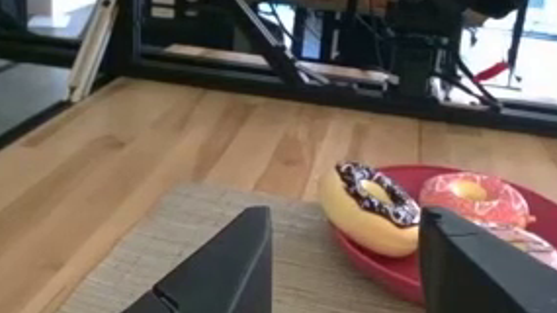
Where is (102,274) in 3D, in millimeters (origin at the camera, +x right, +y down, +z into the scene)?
(-112, 75, 412)

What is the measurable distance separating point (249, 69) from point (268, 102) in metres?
0.070

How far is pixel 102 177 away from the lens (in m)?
0.542

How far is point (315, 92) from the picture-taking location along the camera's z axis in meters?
0.767

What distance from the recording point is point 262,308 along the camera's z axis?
0.092m

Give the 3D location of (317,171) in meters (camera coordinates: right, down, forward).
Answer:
(0.037, 0.013, 0.590)

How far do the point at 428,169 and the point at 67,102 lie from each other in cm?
40.0

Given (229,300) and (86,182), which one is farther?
(86,182)

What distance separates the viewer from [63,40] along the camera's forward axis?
2.712 ft

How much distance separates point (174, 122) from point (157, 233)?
0.230 meters

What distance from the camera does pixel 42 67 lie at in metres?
0.835

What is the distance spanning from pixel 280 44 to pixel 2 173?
366 millimetres

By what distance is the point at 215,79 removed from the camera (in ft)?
2.580

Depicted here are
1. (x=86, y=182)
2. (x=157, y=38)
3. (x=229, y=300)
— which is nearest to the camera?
(x=229, y=300)

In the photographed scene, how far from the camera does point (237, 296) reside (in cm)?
7.4

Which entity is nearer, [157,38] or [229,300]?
[229,300]

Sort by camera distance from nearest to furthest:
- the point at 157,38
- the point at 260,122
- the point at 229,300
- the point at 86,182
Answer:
the point at 229,300 < the point at 86,182 < the point at 260,122 < the point at 157,38

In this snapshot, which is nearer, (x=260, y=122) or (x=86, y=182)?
(x=86, y=182)

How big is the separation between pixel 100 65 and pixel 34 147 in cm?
22.6

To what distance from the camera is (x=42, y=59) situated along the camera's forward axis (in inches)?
32.72

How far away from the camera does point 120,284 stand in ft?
1.319

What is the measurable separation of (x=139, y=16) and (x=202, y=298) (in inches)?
29.47

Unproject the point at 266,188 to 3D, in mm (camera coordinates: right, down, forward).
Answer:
(-10, 27, 547)
